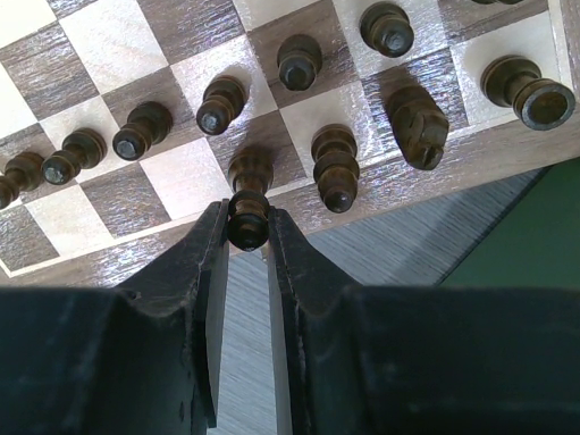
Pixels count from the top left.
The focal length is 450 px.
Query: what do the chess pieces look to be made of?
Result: They look like dark-stained wood.
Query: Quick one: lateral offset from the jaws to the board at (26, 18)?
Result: 8.0 cm to the left
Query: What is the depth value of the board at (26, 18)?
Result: 15.8 cm
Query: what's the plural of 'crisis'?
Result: crises
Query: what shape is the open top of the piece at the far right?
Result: round, like a ring
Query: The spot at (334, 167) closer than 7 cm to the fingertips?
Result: yes
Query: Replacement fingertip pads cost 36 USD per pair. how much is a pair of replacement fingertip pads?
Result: 36 USD
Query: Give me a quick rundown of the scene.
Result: A dark gripper is reaching in from the bottom with its two fingers at a dark brown chess piece near the edge of a checkered board. More brown pieces are spread across the board. There's a grey surface below it and a green area at the right.
